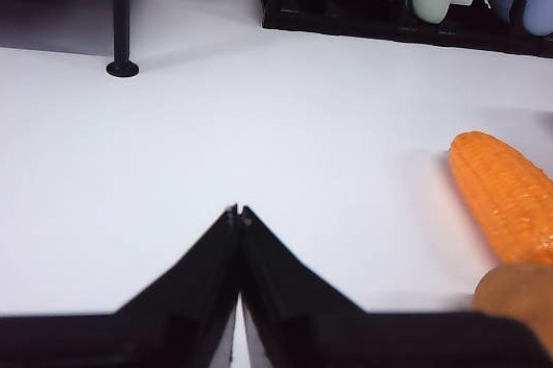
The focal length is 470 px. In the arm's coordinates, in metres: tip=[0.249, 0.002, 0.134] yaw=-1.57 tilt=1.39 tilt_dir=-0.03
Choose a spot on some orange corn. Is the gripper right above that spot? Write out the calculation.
Orange corn: pixel (514, 201)
Going straight down, the gripper lands: below the image
Error right in the image ≈ 0.167 m
Error up in the image ≈ 0.110 m
Image right, in the arm's axes = (cos(yaw), sin(yaw)) = (cos(-1.57), sin(-1.57)) = (0.001, -1.000)
Image up, in the arm's axes = (-sin(yaw), cos(yaw)) = (1.000, 0.001)
Move = error right × image right + error up × image up = 0.167 × (0.001, -1.000) + 0.110 × (1.000, 0.001) = (0.110, -0.167) m
New position = tip + move = (0.249, 0.002) + (0.110, -0.167) = (0.359, -0.165) m
Distance to move = √(0.110² + (-0.167)²) = 0.200 m
Lined up (within 0.02 m)? 0.200 ≥ 0.02, so no
